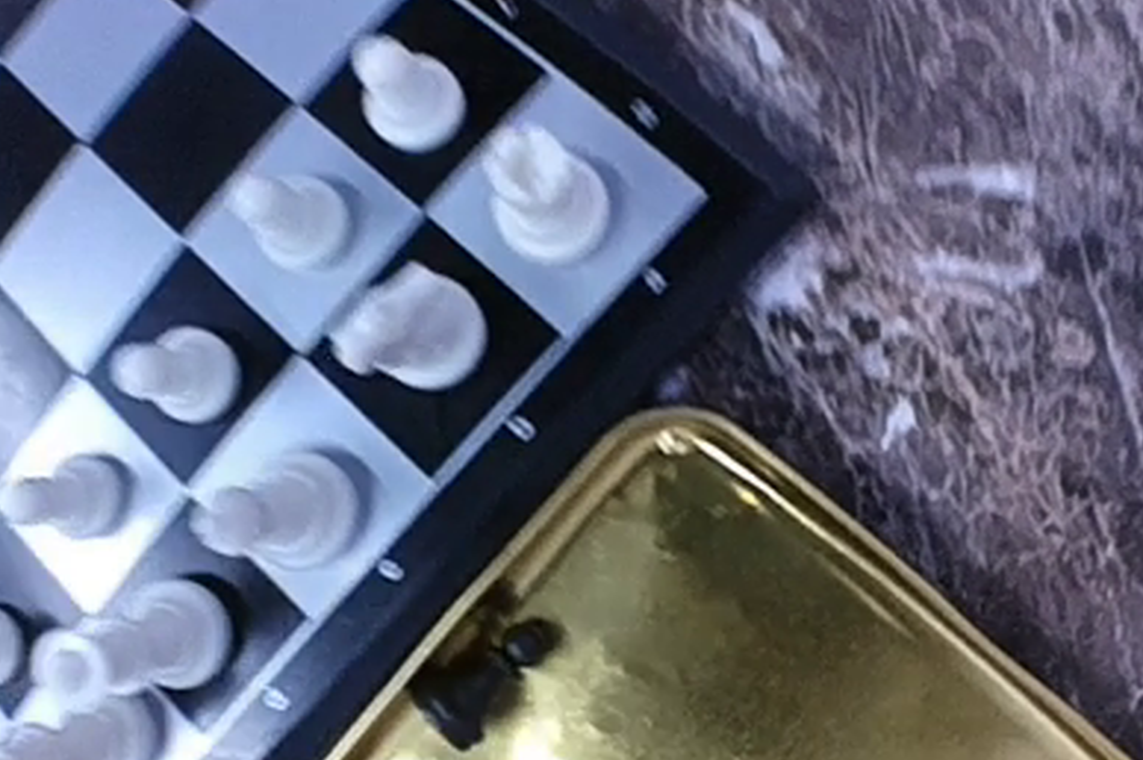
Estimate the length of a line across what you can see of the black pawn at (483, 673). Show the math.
True size: about 2.5 cm
Edges: (433, 724), (537, 620)
Size in pixels = sqrt((537 - 433)^2 + (724 - 620)^2) = 147 px
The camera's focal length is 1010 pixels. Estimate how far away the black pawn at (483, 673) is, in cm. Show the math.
Depth = focal length * true size / size in pixels = 1010 * 2.5 / 147 = 17.2 cm
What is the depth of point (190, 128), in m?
0.169
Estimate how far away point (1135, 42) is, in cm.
15.6
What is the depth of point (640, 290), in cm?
15.7
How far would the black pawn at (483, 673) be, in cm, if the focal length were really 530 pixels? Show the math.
Depth = focal length * true size / size in pixels = 530 * 2.5 / 147 = 9.0 cm
